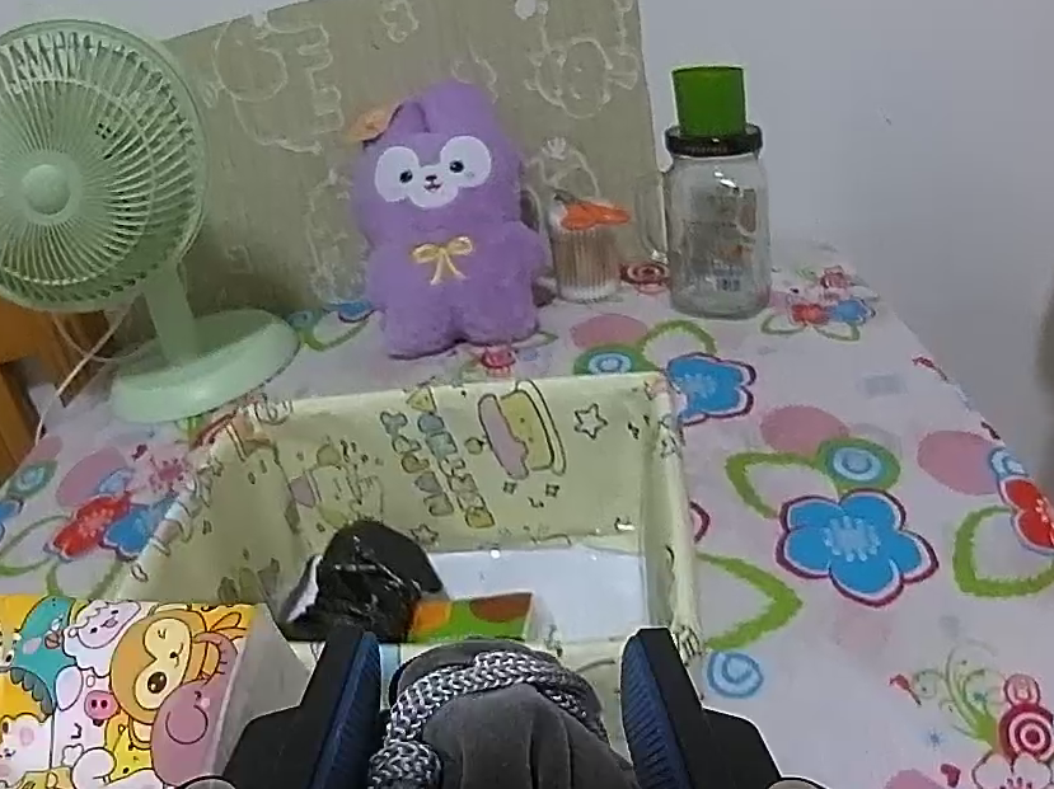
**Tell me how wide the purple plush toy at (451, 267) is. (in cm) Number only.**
12.3

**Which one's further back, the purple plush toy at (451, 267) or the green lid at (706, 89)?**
purple plush toy

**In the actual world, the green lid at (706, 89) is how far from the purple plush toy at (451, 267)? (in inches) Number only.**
8.8

